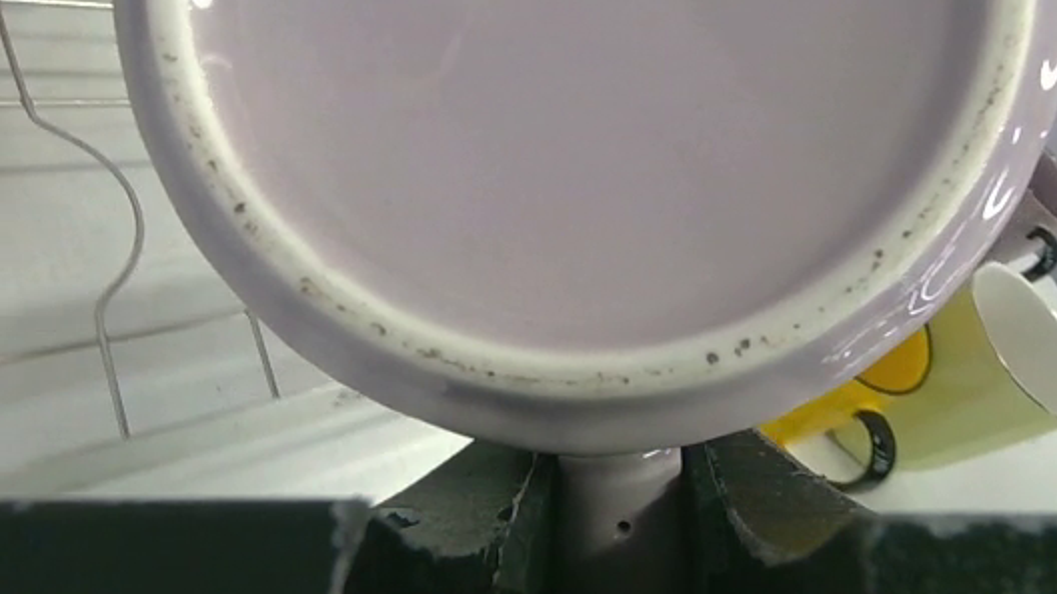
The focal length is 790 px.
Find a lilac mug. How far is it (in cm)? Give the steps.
Location: (595, 69)
Edges: (193, 236), (1001, 236)
Size in the image = 1001 - 193 = 808 px
True size ≈ 8.6 cm
Distance = focal length · true size / size in the image = 790 · 8.6 / 808 = 8.4 cm
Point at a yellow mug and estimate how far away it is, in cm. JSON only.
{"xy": [873, 399], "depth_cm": 33.2}
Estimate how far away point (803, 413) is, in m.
0.35
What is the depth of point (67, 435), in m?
0.23
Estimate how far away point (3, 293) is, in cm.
24.2
